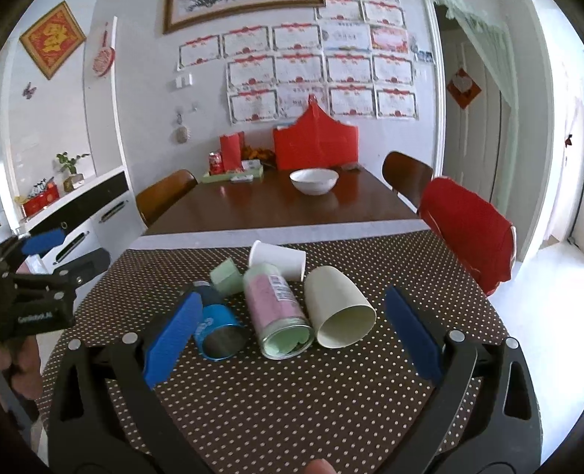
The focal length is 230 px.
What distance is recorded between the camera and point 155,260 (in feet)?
1.616

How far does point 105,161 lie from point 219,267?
63.73 inches

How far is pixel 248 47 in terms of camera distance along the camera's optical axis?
0.923m

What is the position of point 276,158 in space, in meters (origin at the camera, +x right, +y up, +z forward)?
(-0.080, 0.396, 1.100)

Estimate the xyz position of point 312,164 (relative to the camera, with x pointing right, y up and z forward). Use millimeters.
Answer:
(102, 358, 1087)

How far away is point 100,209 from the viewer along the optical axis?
3.302ft

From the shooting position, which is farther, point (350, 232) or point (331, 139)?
point (331, 139)

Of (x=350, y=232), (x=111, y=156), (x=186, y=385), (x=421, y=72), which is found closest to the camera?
(x=186, y=385)

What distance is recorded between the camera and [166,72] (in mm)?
959

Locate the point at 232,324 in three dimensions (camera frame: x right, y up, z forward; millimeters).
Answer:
(-76, -112, 269)

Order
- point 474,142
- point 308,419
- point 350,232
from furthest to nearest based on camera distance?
point 474,142 > point 350,232 > point 308,419

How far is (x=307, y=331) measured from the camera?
0.859ft

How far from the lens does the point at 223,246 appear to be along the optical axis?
0.525m

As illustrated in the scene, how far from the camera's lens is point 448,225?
0.566 metres

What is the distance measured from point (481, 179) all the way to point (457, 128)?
1.774ft

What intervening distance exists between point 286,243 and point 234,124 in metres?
0.970

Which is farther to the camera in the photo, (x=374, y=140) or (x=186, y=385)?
(x=374, y=140)

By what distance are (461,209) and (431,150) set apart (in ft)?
3.032

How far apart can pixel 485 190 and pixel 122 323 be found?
2.463 m

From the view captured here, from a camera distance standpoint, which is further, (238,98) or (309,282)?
(238,98)

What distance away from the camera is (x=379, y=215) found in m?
0.601

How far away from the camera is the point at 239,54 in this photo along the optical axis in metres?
0.943

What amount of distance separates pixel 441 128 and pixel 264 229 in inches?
52.71
